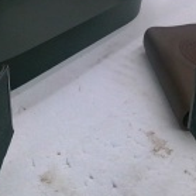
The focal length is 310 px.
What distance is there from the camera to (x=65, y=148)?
19.6cm

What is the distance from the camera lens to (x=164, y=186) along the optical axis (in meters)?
0.184

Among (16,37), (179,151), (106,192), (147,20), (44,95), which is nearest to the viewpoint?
(106,192)

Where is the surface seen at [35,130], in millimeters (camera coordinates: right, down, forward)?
(-42, 22, 204)

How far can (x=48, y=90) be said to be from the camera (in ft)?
0.763

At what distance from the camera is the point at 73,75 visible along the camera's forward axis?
25.0 centimetres

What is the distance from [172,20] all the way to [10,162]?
0.236m

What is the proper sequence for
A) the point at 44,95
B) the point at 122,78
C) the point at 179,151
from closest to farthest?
the point at 179,151, the point at 44,95, the point at 122,78

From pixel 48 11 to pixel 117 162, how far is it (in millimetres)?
196

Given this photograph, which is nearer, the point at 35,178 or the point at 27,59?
the point at 35,178

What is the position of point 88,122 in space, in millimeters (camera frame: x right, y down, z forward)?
(-7, 16, 215)

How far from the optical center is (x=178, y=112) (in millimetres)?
213

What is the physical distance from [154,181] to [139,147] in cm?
2.5

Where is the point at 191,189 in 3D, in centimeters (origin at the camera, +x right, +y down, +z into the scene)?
(5.4, 5.3, 18.5)

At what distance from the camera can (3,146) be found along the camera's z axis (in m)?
0.099

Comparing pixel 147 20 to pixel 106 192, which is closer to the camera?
pixel 106 192

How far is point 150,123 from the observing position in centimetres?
21.9

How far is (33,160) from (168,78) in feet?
0.372

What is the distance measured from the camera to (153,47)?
25.5 cm

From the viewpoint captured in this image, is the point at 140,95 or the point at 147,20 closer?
the point at 140,95

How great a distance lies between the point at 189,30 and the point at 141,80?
65mm

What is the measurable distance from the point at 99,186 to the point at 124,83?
0.313ft

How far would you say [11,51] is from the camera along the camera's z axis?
0.263m
